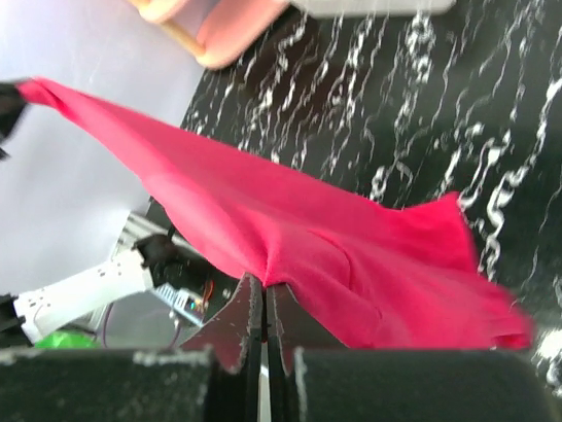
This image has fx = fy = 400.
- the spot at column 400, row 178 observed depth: 61 centimeters
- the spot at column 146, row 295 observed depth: 86 centimeters
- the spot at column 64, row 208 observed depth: 85 centimeters
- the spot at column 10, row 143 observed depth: 74 centimeters
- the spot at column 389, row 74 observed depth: 68 centimeters
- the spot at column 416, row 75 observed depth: 65 centimeters
